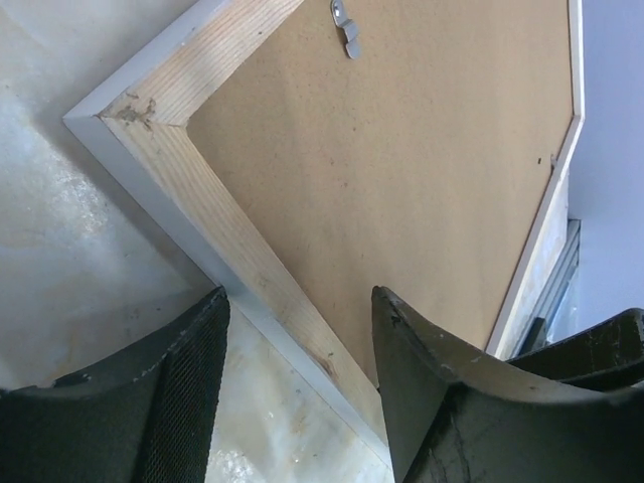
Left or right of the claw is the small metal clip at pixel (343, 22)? right
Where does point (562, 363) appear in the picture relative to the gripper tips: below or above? below
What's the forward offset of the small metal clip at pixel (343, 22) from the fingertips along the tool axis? about 0.092 m
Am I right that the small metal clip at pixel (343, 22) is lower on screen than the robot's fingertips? no
